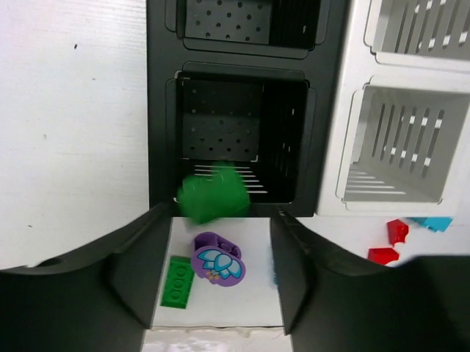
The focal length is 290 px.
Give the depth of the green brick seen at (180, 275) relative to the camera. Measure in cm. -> 33.5 centimetres
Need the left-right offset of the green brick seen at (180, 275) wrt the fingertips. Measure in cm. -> left 5.2 centimetres
